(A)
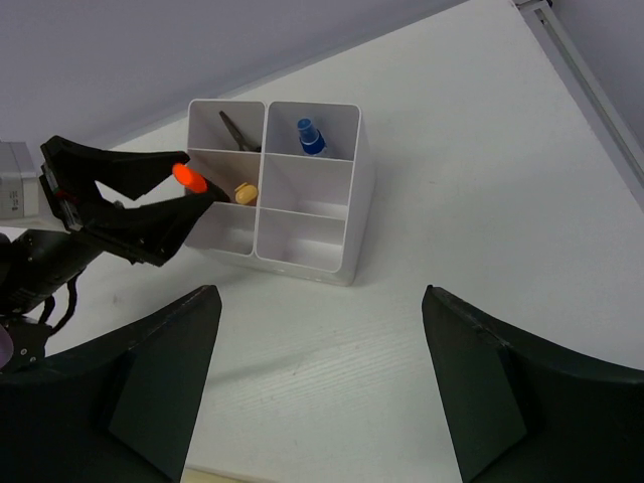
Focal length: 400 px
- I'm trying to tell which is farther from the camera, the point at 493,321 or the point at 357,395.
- The point at 357,395 is deeper.
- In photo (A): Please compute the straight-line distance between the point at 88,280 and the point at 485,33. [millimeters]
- The distance is about 631 millimeters.
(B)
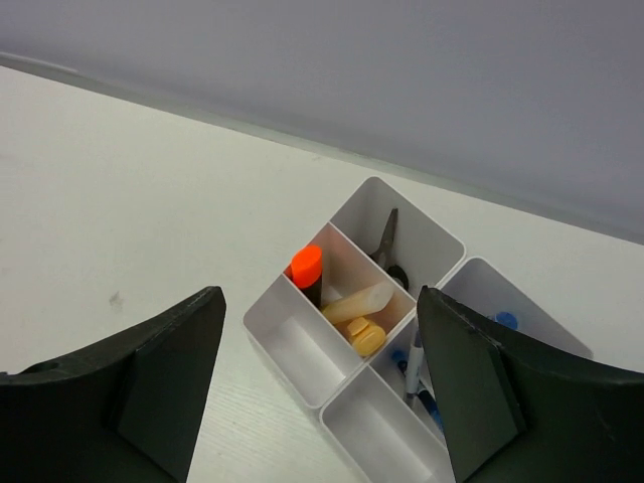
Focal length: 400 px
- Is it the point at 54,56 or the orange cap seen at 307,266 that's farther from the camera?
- I think the point at 54,56.
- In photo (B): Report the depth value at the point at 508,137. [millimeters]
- Looks like 414 millimeters.
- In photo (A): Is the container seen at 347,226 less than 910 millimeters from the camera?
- yes
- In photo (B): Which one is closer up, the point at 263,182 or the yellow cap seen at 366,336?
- Should be the yellow cap seen at 366,336.
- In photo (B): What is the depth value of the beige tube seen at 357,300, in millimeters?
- Around 298 millimeters.
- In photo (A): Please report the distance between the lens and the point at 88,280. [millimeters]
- Roughly 557 millimeters from the viewpoint.
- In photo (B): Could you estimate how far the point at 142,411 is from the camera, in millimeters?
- Roughly 84 millimeters.
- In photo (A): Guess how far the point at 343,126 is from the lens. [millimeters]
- It's roughly 390 millimeters from the lens.
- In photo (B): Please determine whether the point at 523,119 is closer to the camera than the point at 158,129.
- yes
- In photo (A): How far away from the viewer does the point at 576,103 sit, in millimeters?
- The depth is 439 millimeters.
